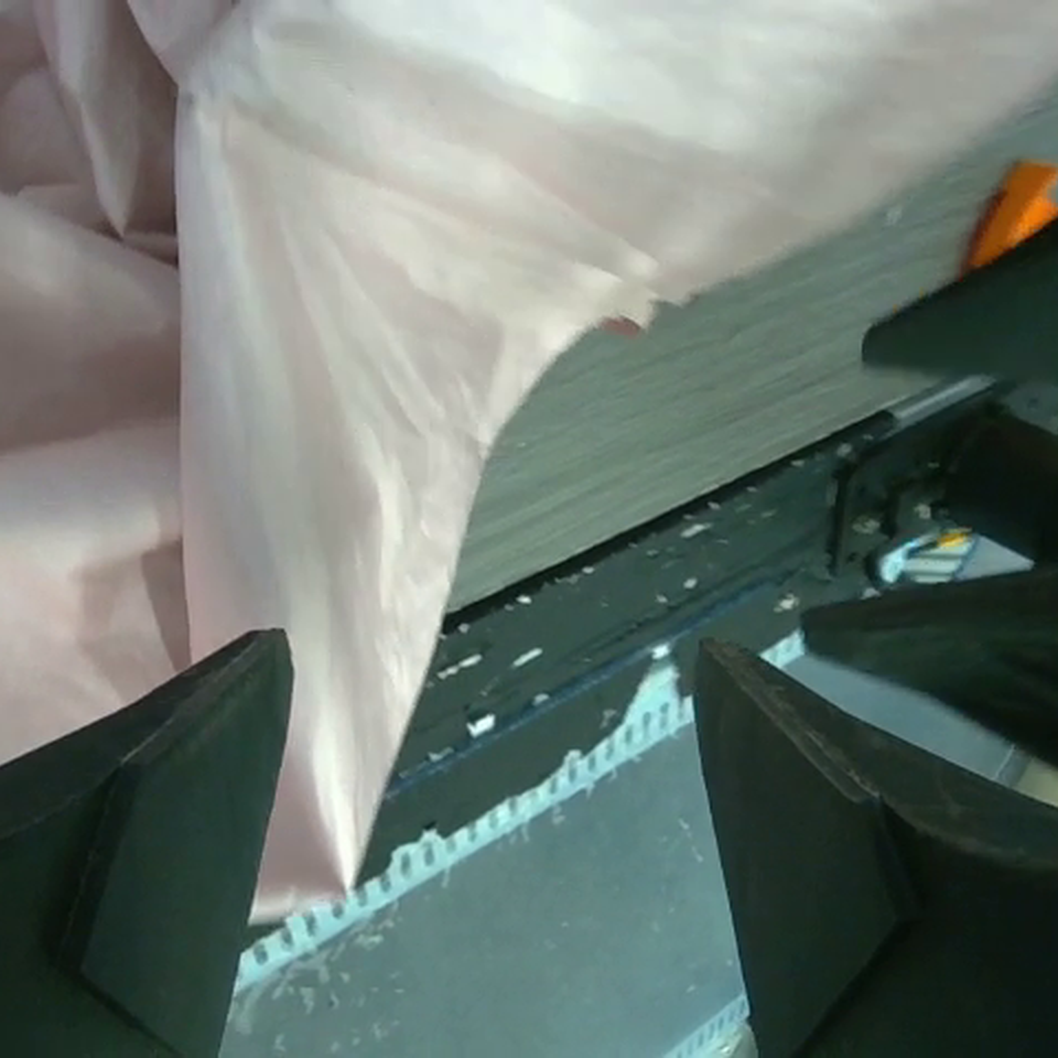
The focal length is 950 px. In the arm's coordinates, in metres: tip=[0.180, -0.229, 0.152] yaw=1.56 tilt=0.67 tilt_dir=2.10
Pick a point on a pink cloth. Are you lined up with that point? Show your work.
Pink cloth: at (221, 430)
Where the gripper would land, going straight down: (315, 491)
Error right in the picture ≈ -0.015 m
Error up in the picture ≈ 0.014 m
Picture right, in the arm's axes = (cos(yaw), sin(yaw)) = (cos(1.56), sin(1.56)) = (0.011, 1.000)
Picture up, in the arm's axes = (-sin(yaw), cos(yaw)) = (-1.000, 0.011)
Move = error right × picture right + error up × picture up = -0.015 × (0.011, 1.000) + 0.014 × (-1.000, 0.011) = (-0.014, -0.015) m
New position = tip + move = (0.180, -0.229) + (-0.014, -0.015) = (0.166, -0.244) m
Length of the move = √((-0.014)² + (-0.015)²) = 0.021 m
Lined up (within 0.02 m)? 0.021 ≥ 0.02, so no
